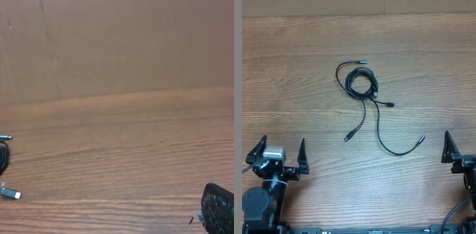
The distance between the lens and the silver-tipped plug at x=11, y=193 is 13 in.
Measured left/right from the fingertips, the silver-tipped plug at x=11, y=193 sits 6 in to the left.
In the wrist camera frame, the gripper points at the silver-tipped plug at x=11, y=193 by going down.
